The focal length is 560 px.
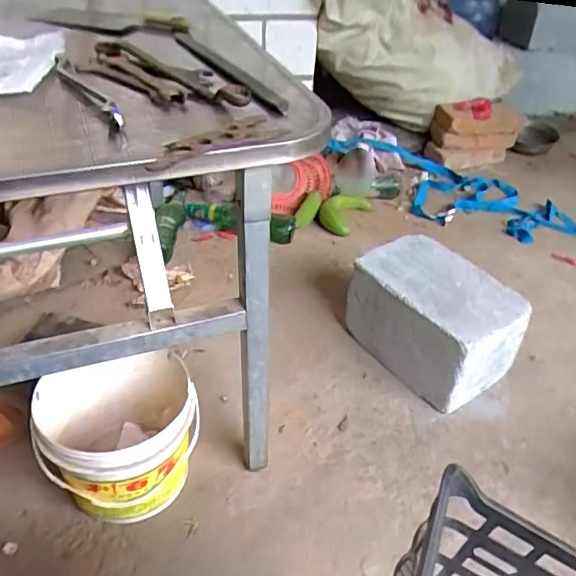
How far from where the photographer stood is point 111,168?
49.1 cm

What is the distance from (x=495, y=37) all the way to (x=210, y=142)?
3.757 ft

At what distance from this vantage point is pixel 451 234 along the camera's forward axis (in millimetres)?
1364

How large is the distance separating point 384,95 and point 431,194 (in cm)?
26.9

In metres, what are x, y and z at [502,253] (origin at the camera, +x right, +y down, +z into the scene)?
(0.502, -0.082, 1.318)

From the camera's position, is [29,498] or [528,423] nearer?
[29,498]

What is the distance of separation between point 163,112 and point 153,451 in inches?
16.19

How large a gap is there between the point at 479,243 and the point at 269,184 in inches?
35.29

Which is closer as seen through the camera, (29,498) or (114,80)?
(114,80)

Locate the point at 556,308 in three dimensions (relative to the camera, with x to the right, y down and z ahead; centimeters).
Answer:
(55.9, 4.3, 116.6)

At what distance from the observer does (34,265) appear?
1.150m

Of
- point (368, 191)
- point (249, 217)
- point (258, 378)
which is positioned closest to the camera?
point (249, 217)

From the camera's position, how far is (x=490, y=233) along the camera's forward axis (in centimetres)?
135.9

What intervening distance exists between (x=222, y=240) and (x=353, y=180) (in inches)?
15.04

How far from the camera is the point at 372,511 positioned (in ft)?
2.718

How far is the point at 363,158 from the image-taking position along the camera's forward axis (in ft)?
4.822

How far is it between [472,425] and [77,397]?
0.650m

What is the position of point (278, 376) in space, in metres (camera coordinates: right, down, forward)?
(-0.018, 0.163, 1.038)

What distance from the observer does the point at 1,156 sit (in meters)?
0.505

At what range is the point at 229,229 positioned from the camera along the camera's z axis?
1375 mm

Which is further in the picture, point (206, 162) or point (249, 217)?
point (249, 217)

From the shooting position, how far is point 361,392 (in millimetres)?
1027

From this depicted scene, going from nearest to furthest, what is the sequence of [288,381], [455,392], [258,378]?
[258,378] < [455,392] < [288,381]
